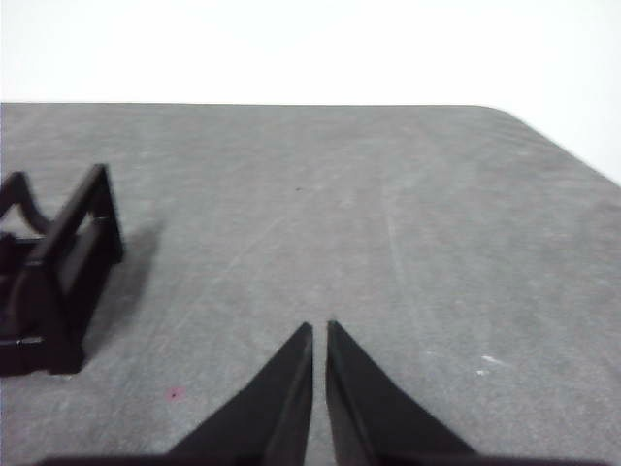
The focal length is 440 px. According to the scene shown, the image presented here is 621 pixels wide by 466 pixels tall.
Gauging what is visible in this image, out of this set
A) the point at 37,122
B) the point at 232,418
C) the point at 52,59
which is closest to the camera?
the point at 232,418

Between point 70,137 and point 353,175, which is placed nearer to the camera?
point 353,175

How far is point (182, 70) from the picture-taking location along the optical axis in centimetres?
65.7

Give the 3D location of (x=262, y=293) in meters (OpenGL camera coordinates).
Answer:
(-0.041, -0.045, -0.319)

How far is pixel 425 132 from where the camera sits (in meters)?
0.632

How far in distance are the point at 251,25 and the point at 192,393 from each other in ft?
1.813

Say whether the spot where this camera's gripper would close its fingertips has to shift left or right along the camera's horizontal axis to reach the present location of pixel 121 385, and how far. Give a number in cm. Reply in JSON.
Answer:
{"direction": "left", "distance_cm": 11.1}

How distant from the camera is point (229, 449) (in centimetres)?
6.7

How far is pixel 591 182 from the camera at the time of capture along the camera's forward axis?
51.4 centimetres

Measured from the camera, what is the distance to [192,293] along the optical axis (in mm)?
315

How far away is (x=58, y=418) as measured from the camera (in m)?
0.228

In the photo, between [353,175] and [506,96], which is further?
[506,96]

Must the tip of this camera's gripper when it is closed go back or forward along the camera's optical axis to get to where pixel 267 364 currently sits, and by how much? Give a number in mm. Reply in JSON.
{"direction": "back", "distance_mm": 27}

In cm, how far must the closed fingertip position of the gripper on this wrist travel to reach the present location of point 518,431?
17.4

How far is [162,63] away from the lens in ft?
2.128

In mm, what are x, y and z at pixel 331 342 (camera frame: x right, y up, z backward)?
(3, -27, -106)

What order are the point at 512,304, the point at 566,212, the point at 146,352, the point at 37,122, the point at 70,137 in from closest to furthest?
the point at 146,352 → the point at 512,304 → the point at 566,212 → the point at 70,137 → the point at 37,122

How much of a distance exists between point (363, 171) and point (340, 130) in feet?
0.446

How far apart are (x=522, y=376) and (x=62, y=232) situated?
0.279 metres

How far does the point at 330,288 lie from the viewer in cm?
32.7

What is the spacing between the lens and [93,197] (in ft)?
0.947

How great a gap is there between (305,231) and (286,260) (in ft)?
0.155

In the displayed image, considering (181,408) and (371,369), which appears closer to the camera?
(371,369)

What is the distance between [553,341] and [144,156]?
444 millimetres

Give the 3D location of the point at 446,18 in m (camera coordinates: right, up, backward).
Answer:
(0.194, 0.322, -0.666)

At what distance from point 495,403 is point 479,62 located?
609 mm

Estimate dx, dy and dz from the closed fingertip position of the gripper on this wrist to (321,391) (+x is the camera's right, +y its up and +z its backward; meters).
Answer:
(0.001, -0.062, -0.127)
